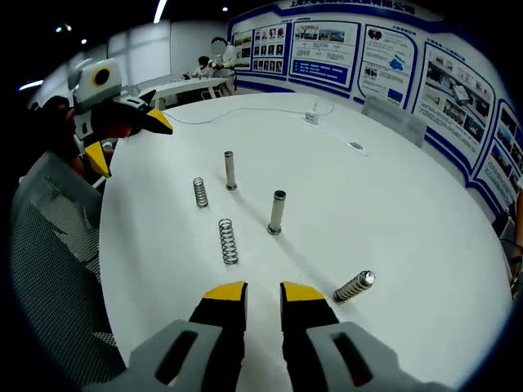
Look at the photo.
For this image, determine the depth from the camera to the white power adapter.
47.1 cm from the camera.

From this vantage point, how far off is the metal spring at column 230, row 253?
I'd say 17.7 cm.

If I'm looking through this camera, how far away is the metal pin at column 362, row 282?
Depth: 10.5 cm.

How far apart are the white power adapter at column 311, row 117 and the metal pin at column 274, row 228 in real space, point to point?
It comes to 42.4 cm.

